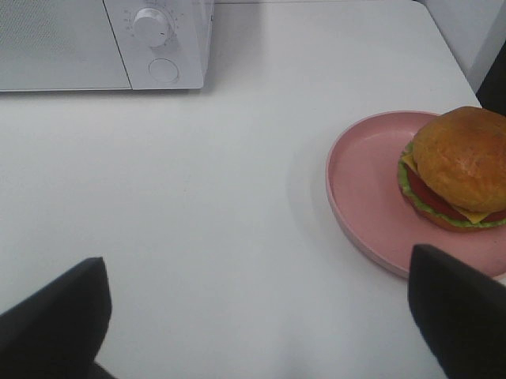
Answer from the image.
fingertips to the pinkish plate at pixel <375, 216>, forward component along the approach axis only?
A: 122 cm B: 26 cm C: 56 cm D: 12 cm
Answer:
B
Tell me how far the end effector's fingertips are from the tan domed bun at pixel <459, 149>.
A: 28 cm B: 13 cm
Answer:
A
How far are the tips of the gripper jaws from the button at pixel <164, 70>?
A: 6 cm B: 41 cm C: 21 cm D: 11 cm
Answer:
B
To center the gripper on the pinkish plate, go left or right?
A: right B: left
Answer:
A
